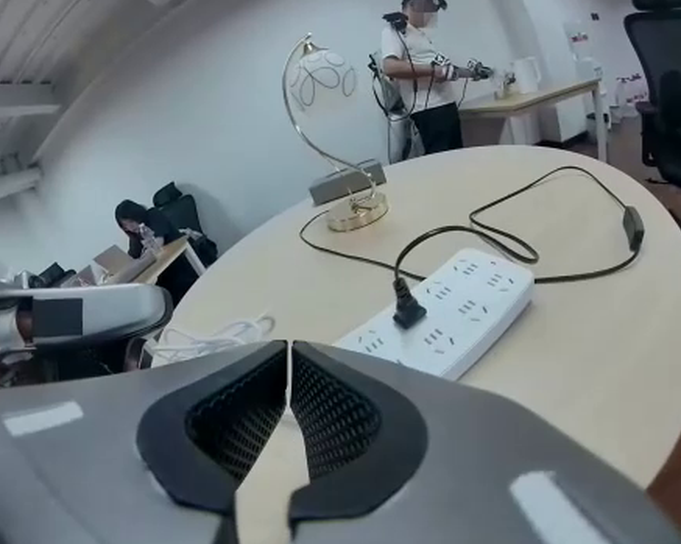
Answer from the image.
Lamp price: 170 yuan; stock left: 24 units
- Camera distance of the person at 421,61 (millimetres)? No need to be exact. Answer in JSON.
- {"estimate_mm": 1036}
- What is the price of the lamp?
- 170 yuan
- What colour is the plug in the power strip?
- Black
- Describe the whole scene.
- A round, pale table holds a lamp with a curved stand, a white power strip and some cables, with a gripper in the foreground. Behind it, one person stands near a light-coloured table while another sits at a desk on the left. The room has white walls and an office chair at the right.
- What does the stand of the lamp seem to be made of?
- It seems to be made of shiny, gold-toned metal.
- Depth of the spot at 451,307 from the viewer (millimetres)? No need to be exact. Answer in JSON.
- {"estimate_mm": 210}
